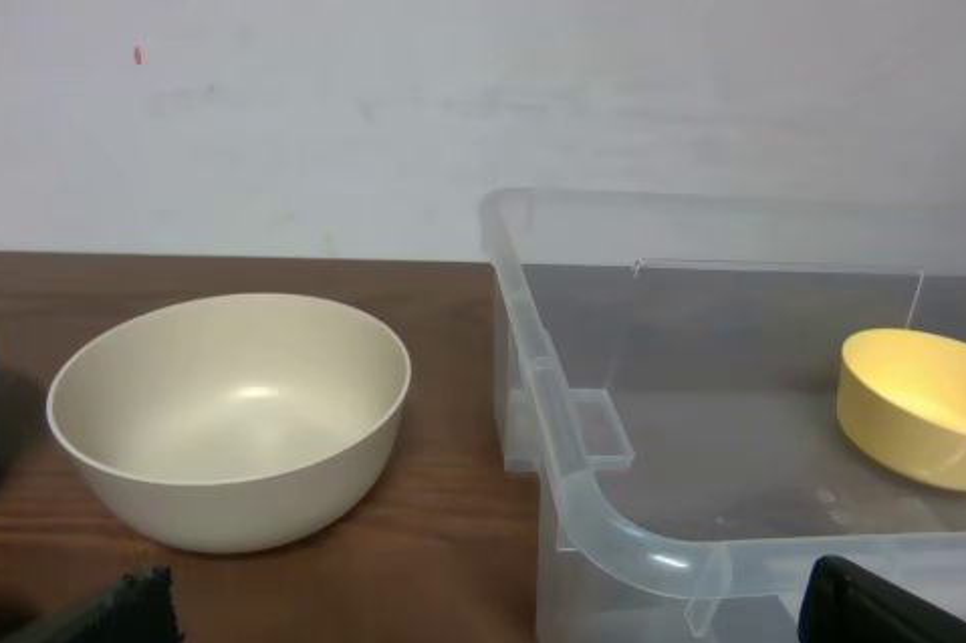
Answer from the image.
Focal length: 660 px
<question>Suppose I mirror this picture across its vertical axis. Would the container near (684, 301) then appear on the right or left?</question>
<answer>left</answer>
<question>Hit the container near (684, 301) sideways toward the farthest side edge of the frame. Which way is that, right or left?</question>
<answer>left</answer>
